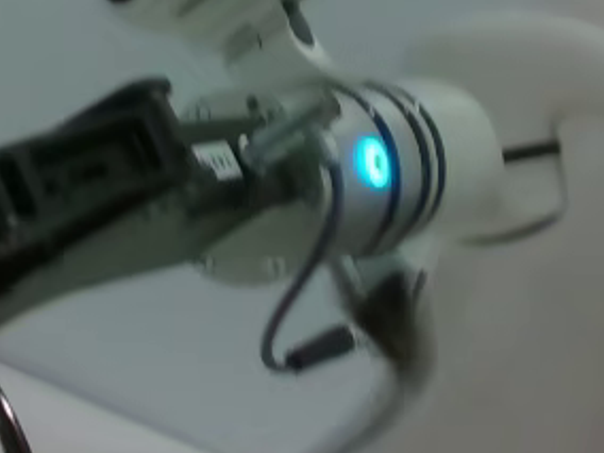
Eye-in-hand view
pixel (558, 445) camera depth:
180 centimeters
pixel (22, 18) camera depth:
81 centimeters
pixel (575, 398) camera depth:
180 centimeters
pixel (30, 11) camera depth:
81 centimeters
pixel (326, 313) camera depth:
80 centimeters
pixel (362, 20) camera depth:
79 centimeters
